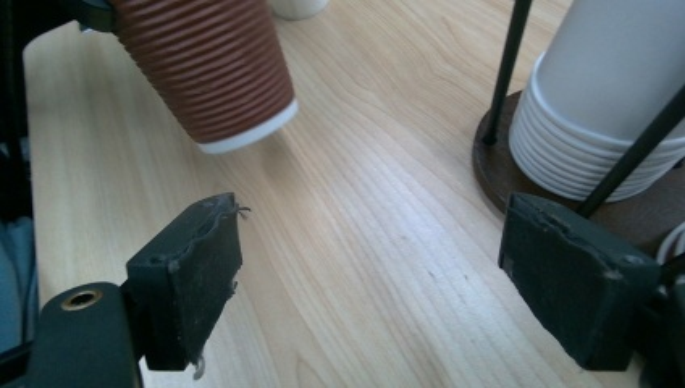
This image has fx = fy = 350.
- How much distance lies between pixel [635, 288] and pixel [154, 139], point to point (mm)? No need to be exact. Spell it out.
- two hundred ninety-six millimetres
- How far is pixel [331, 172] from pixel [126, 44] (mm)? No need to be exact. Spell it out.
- one hundred twenty-eight millimetres
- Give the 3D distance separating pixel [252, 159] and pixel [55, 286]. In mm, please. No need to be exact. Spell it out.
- one hundred forty-six millimetres
